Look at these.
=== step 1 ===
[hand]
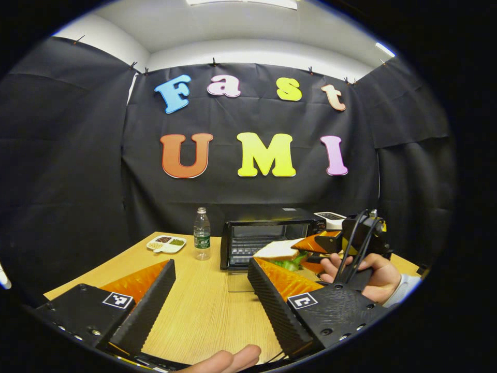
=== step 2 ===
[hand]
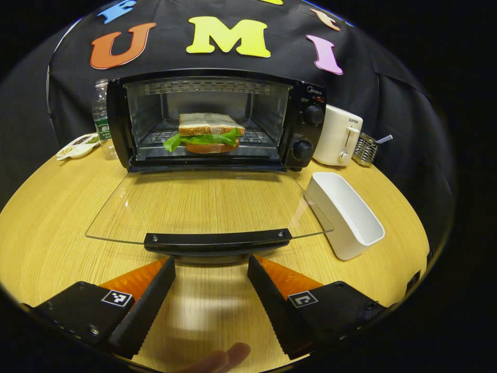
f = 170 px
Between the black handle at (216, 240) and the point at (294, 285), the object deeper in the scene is the black handle at (216, 240).
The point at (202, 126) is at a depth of 21 cm.
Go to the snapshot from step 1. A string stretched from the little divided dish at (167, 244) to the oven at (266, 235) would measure 42 cm.
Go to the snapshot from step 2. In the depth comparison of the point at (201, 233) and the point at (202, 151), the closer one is the point at (201, 233).
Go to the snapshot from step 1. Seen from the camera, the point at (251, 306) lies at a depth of 30 cm.
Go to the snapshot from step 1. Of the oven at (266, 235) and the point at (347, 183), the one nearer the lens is the oven at (266, 235).
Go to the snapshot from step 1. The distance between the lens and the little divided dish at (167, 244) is 57 cm.
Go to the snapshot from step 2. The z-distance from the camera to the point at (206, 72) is 16 cm.
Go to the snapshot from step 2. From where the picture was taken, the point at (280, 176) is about 30 cm away.
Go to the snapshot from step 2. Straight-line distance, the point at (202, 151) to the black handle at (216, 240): 14 cm.
